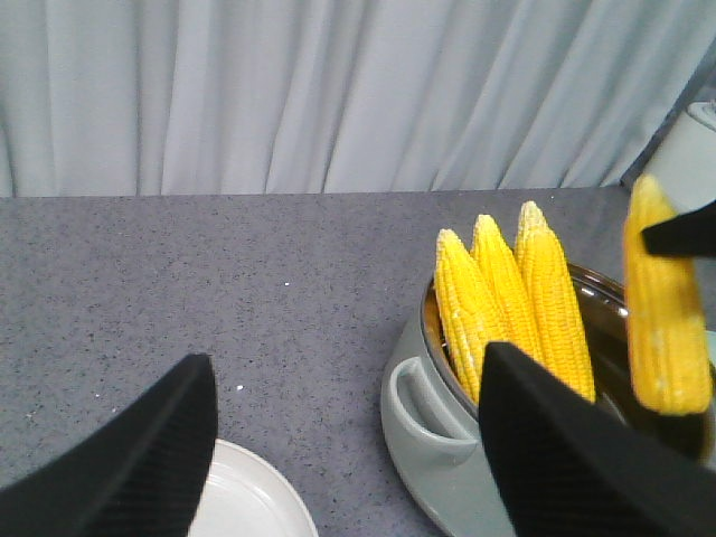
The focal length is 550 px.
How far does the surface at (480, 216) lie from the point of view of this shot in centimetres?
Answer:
approximately 47.7 cm
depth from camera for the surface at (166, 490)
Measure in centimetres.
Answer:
approximately 8.9 cm
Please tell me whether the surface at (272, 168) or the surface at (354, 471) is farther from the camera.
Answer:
the surface at (272, 168)
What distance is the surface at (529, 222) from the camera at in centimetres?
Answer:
approximately 47.8 cm
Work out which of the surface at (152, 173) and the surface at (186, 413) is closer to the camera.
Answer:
the surface at (186, 413)
